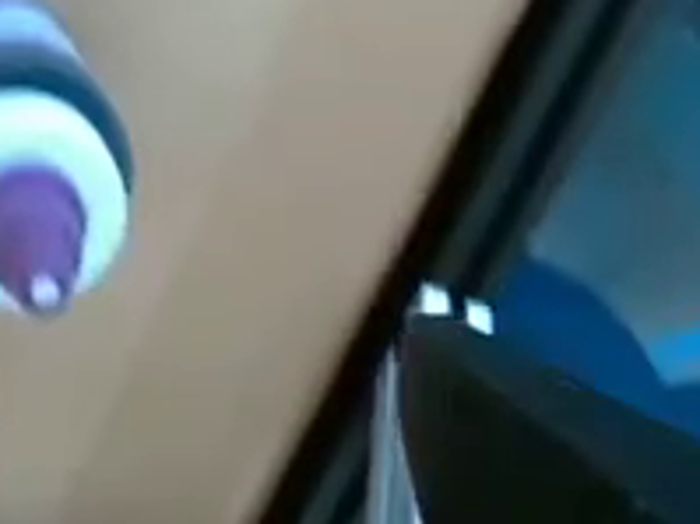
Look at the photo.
**Question:** How far is the spot at pixel [65, 293] to the spot at pixel [469, 198] in mm? Answer in JSON.
**Answer:** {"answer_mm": 151}

**Question:** Along the viewing direction, how far away is the spot at pixel [65, 293] in mm? Answer in JSON.
**Answer:** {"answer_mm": 144}

**Question:** Depth of the small bottle at [15, 177] from the viewer in mm? Answer in JSON.
**Answer:** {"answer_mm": 141}

**Question:** distance from camera to the spot at pixel [469, 198] in mm? Answer in JSON.
**Answer:** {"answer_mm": 280}

**Question:** Determine whether the spot at pixel [342, 518] or the spot at pixel [371, 33] is closer to the camera. Answer in JSON.
**Answer:** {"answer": "spot at pixel [371, 33]"}

**Question:** Where along the depth axis is the spot at pixel [543, 114], counting from the camera in mm? Answer in JSON.
**Answer:** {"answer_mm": 277}

**Question:** Give me the range from the camera to the spot at pixel [325, 156]. Report lengths in mm. Answer in JSON.
**Answer:** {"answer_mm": 264}

